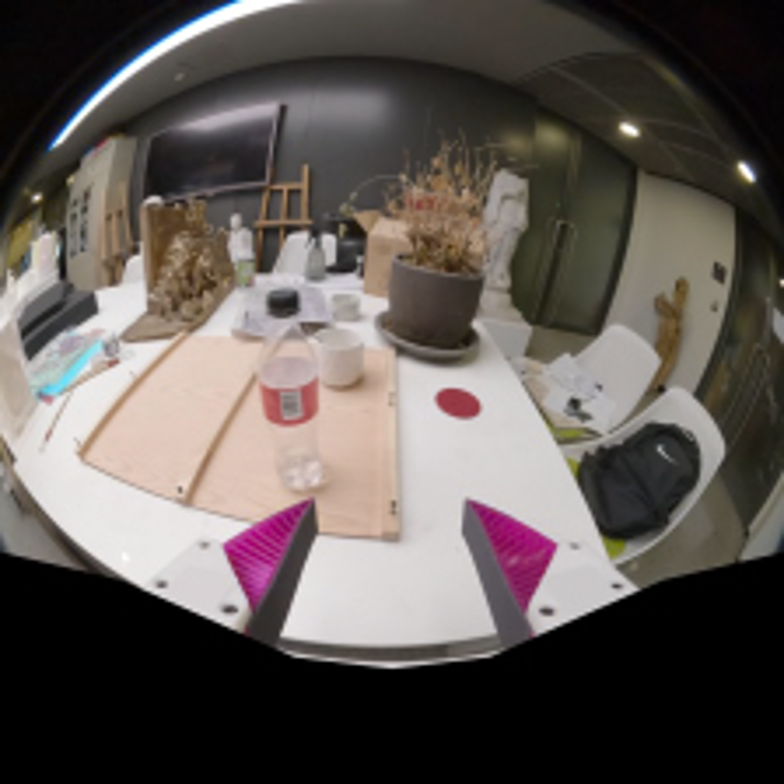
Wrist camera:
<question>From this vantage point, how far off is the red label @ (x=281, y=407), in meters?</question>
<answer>Depth: 0.285 m.</answer>
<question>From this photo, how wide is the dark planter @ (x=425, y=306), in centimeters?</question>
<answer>Looks like 18.6 cm.</answer>
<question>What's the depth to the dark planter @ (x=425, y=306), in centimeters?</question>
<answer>Depth: 62.6 cm.</answer>
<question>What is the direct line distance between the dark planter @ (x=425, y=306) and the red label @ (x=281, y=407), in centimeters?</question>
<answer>It comes to 42.9 cm.</answer>
